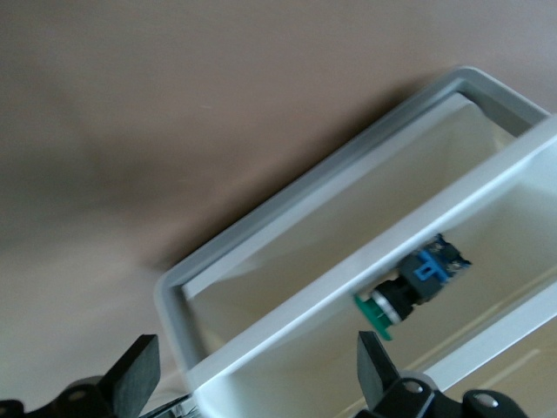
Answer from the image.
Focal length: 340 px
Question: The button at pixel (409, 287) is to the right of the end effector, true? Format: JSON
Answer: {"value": true}

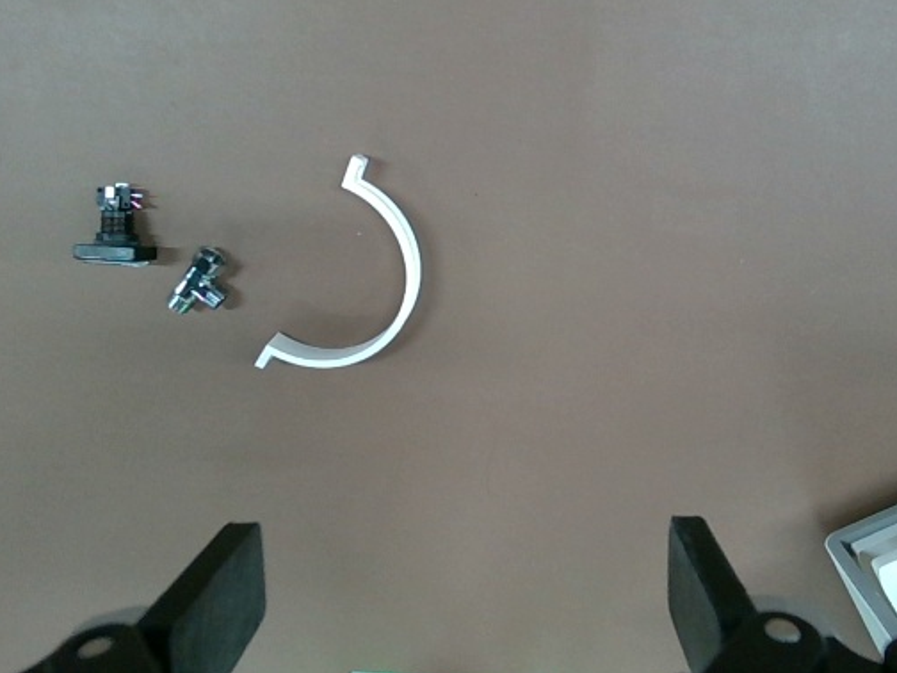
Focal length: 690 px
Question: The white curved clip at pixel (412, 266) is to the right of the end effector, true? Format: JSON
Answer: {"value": false}

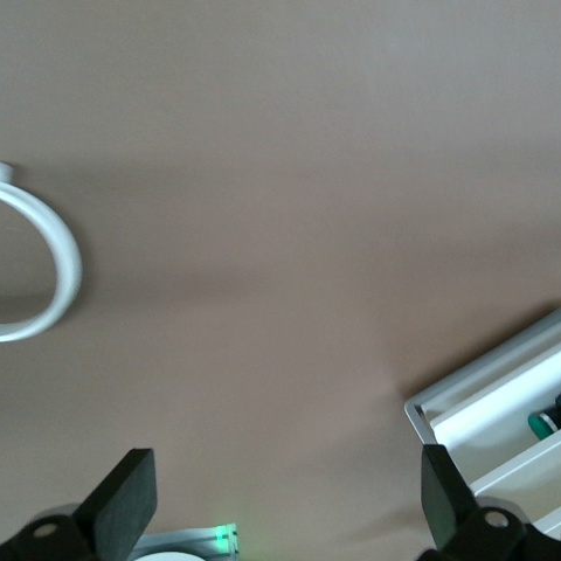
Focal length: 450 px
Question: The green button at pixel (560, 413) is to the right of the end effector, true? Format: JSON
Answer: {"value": true}

